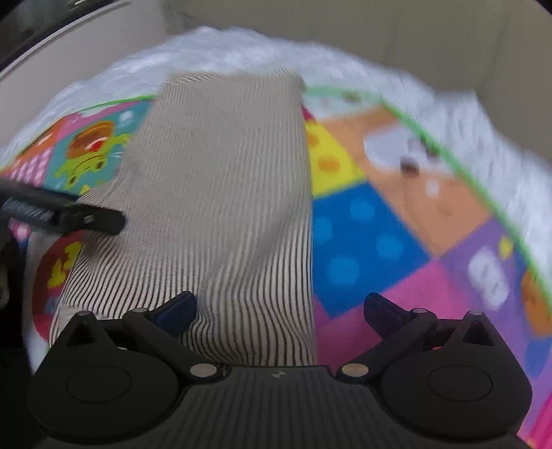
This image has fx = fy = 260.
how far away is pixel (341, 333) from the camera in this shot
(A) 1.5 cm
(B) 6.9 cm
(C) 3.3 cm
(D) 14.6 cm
D

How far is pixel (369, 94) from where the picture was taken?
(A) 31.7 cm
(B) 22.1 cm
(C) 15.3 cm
A

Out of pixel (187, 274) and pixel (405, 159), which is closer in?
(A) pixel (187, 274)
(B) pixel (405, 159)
A

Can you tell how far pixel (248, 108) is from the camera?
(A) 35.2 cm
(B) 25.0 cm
B

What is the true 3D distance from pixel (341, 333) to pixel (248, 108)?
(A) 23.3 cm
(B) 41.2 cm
A

